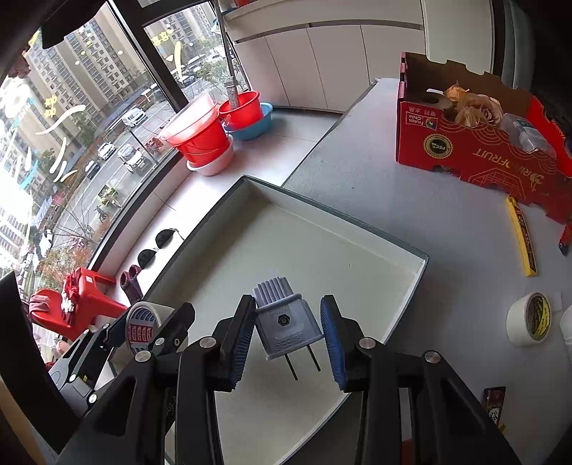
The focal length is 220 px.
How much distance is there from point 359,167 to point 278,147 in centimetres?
105.5

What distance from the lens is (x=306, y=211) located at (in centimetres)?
21.2

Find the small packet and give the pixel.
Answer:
[494,404]

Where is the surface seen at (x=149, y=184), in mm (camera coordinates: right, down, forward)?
(-861, -372, 1138)

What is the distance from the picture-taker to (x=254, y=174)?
112.1cm

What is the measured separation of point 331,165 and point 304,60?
109.8 centimetres

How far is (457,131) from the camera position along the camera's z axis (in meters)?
0.149

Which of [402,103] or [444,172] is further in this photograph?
[444,172]

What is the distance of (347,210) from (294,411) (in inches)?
7.68

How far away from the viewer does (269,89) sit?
122.5 centimetres

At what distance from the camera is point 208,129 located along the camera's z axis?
0.998 m

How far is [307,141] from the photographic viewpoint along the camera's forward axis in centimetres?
113.6

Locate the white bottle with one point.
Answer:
(567, 327)

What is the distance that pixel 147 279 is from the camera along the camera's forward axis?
73.5 cm

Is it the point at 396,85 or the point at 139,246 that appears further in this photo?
the point at 139,246

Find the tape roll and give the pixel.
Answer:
(529,319)

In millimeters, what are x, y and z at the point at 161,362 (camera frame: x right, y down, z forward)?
(-49, 46, 66)

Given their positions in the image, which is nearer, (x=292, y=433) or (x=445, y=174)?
(x=292, y=433)

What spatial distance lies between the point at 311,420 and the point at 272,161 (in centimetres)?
116.7

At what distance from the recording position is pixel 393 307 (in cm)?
16.2
